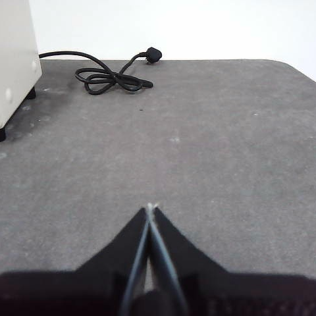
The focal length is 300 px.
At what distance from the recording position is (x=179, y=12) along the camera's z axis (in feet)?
2.193

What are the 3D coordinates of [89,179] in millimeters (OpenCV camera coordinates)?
(-78, 25, 333)

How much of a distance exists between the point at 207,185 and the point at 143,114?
19.4 cm

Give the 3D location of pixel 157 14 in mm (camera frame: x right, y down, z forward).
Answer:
(-1, -323, 667)

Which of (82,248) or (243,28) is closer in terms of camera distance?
(82,248)

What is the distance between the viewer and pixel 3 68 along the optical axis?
36.8cm

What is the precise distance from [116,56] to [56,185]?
0.477 m

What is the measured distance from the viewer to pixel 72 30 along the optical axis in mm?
670

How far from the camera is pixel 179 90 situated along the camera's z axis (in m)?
0.574

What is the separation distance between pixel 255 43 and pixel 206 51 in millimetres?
119

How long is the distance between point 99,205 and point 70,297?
25.4cm

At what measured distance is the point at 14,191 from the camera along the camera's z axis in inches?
12.25

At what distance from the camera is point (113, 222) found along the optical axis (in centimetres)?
28.2

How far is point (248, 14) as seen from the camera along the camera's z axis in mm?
685

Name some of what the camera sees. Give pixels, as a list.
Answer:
- cord (109, 78)

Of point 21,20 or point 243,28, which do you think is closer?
point 21,20

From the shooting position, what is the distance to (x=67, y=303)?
52 millimetres

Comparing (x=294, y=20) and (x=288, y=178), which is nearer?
(x=288, y=178)
